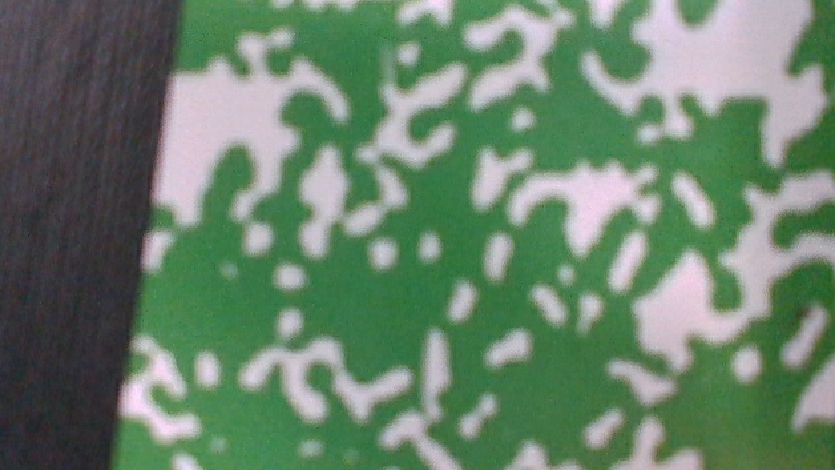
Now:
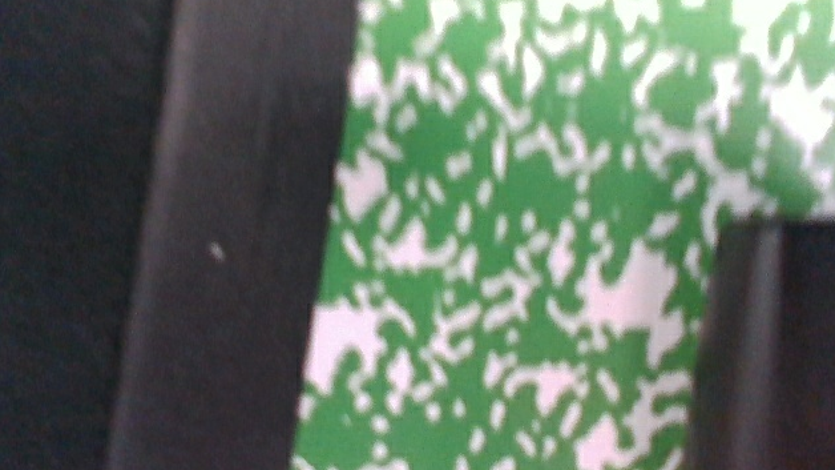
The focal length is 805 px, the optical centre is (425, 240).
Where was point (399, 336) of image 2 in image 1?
[321, 123]
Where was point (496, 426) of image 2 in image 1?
[496, 276]
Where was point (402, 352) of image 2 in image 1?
[326, 151]
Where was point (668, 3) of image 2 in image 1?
out of view
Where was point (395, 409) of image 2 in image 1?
[316, 250]
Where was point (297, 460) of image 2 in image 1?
[141, 342]
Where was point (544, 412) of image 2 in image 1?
[580, 249]
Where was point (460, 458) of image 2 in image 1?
[433, 333]
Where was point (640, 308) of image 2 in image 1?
[748, 63]
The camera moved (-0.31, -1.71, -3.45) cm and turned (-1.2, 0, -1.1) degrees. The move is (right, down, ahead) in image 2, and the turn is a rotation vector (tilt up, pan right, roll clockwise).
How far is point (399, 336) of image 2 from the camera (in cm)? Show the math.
In image 1: (321, 123)
Lens distortion: small
Corrected for the turn = (321, 123) rotated by (1.2, 0, 1.1) degrees = (323, 104)
Parallax in y = 104 - 336 = -232 px
Pixels from centre = 104 - 240 = -136 px
Depth = (focal length * move down - pixels from centre * move ahead) / parallax = (805 * (-1.71) - (-136) * (-3.45)) / (-232) = (-1376.55 - 469.2) / (-232) = -1845.75 / (-232) = 8.0 cm
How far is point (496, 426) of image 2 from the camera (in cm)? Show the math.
In image 1: (496, 276)
Lens distortion: small
Corrected for the turn = (496, 276) rotated by (1.2, 0, 1.1) degrees = (495, 260)
Parallax in y = 260 - 426 = -166 px
Pixels from centre = 260 - 240 = 20 px
Depth = (focal length * move down - pixels from centre * move ahead) / parallax = (805 * (-1.71) - 20 * (-3.45)) / (-166) = (-1376.55 - (-69)) / (-166) = -1307.55 / (-166) = 7.9 cm
